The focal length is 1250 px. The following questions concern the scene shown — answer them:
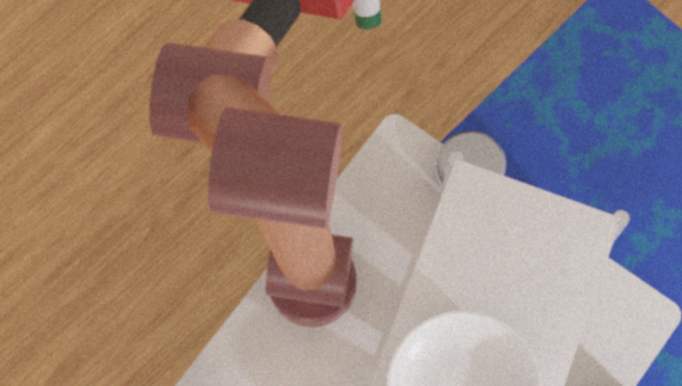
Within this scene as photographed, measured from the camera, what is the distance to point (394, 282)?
1.544 meters

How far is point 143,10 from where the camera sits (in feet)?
8.165

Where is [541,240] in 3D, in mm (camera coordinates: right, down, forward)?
(219, 52, 1362)

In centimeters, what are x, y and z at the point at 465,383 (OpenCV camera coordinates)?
(13.1, 20.0, 131.2)

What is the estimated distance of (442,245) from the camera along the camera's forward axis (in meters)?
1.362

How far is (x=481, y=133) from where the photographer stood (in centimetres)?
156.8

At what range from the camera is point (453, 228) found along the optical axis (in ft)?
4.488

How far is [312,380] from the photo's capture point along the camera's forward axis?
1509 mm

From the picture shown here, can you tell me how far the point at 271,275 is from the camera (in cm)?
142.2

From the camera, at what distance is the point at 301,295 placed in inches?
56.48

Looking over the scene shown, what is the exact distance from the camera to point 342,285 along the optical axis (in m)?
1.417

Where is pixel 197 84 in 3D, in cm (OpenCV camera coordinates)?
(-12.1, -9.2, 105.8)
